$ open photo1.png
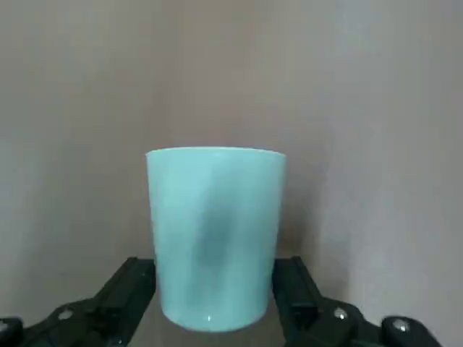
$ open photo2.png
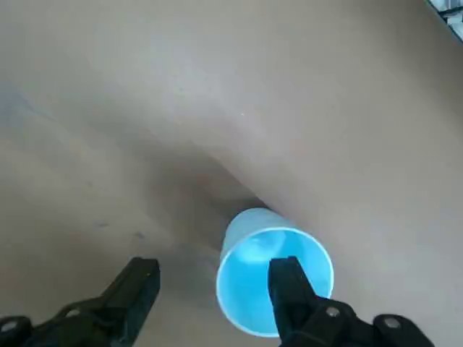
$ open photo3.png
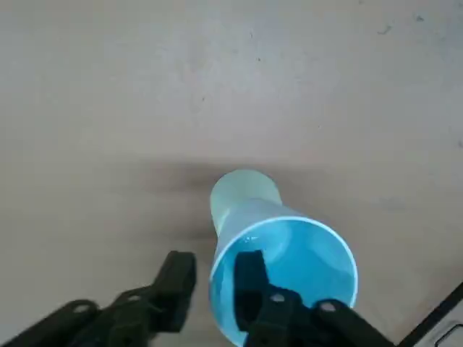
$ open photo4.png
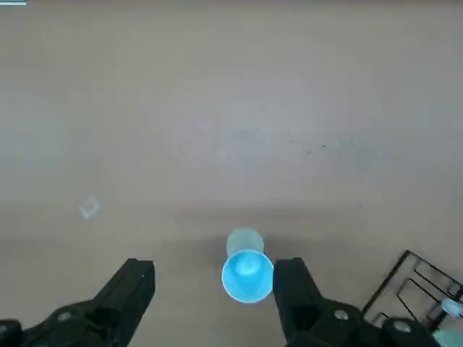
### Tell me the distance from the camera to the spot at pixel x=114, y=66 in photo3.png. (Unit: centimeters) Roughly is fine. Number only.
27

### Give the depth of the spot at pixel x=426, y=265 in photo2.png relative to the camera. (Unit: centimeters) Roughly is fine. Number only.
27

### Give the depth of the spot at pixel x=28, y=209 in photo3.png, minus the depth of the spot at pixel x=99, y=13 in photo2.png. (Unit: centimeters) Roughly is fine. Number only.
7

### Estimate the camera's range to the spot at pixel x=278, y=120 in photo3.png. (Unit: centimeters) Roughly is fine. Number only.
28

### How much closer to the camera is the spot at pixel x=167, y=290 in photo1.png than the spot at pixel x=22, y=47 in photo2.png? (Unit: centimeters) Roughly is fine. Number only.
9

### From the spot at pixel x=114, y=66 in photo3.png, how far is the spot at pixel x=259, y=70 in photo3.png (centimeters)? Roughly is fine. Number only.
14

